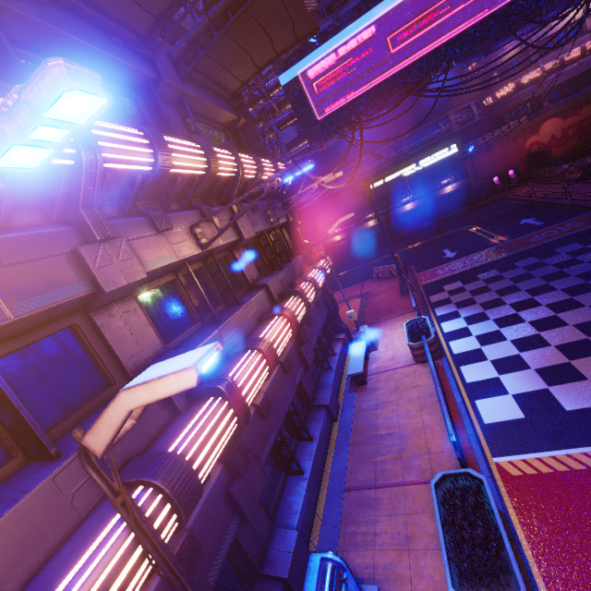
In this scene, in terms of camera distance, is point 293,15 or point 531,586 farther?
point 293,15

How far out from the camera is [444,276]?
18797 mm

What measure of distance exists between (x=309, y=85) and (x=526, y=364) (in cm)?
1684

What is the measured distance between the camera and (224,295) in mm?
8055

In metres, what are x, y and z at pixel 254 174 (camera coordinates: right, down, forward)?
(-1.37, -4.05, 9.87)

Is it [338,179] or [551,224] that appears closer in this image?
[551,224]

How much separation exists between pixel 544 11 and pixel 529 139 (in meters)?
24.2

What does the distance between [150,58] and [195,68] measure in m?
2.22

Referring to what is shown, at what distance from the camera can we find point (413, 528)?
244 inches

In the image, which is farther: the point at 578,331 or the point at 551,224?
the point at 551,224

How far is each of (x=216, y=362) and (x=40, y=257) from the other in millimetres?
3528

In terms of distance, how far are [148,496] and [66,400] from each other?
6.58ft

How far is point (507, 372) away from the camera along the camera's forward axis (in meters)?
9.20

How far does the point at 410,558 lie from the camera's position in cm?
573

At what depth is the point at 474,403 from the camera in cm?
870

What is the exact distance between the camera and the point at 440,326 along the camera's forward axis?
1347 centimetres

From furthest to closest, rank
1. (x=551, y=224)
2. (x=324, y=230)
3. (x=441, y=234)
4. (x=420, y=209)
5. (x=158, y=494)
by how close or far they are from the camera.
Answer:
(x=324, y=230), (x=420, y=209), (x=441, y=234), (x=551, y=224), (x=158, y=494)

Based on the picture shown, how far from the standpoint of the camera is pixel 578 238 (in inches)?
604

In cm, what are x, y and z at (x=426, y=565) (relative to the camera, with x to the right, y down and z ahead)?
(244, 505, 552)

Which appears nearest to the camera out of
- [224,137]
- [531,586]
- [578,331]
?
[531,586]

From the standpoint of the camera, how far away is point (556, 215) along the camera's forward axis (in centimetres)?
1988

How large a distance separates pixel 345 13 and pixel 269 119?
6329 mm

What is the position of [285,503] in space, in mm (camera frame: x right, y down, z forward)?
(-237, 5087, 7219)
